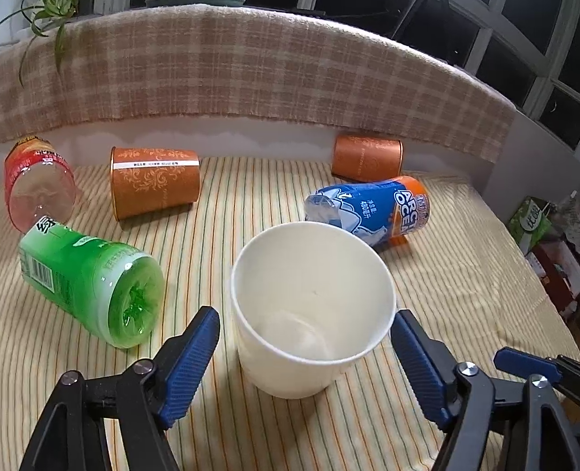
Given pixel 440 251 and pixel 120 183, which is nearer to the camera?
pixel 120 183

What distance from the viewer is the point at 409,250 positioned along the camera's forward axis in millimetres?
286

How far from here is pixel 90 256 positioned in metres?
0.134

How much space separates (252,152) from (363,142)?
143 millimetres

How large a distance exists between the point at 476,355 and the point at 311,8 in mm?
1098

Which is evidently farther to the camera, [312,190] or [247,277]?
[312,190]

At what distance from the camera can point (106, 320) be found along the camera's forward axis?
0.122 metres

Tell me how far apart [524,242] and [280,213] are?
742 millimetres

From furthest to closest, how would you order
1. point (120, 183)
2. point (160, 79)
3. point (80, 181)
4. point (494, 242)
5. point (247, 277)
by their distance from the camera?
point (494, 242) → point (80, 181) → point (160, 79) → point (120, 183) → point (247, 277)

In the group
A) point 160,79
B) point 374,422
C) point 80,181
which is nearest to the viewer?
point 374,422

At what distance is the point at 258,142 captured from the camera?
33.5 cm

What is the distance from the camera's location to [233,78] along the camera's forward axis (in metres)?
0.265

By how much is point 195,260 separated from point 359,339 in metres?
0.153

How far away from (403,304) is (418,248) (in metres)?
0.090

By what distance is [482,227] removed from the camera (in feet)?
1.147

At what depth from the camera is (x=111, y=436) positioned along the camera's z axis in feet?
0.369

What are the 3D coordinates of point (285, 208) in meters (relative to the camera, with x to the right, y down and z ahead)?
(-0.005, -0.029, 0.294)

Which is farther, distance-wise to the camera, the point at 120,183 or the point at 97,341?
the point at 120,183

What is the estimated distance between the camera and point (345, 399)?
0.166 metres

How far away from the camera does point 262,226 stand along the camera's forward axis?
0.270 meters

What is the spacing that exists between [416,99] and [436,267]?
0.756ft

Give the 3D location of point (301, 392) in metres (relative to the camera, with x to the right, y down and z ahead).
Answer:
(0.006, 0.089, 0.139)

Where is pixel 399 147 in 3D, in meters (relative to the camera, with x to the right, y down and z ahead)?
(0.136, -0.111, 0.316)
